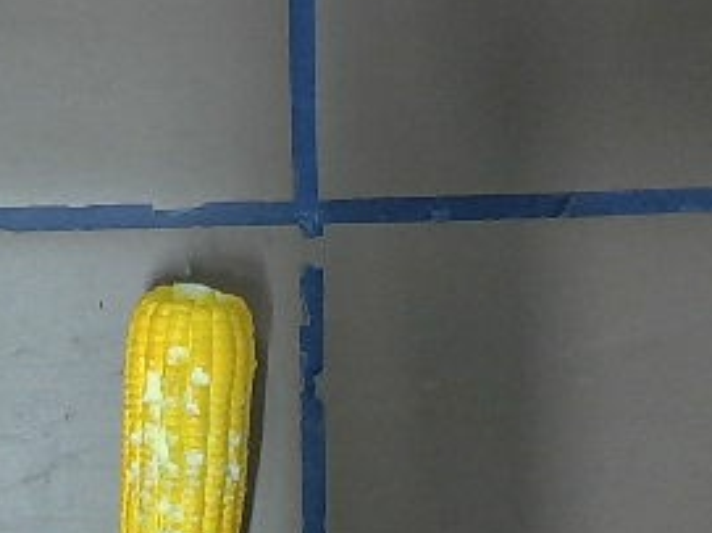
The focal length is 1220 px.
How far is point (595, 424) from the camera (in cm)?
49.4
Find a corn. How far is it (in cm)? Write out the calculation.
Pixel: (193, 332)
Opposite edges: (124, 504), (242, 511)
Size in the image = √((242 - 124)² + (511 - 504)²) = 118 px
Real size ≈ 4.5 cm
Distance = focal length × real size / size in the image = 1220 × 4.5 / 118 = 46.5 cm
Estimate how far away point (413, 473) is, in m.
0.498
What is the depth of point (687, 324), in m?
0.486
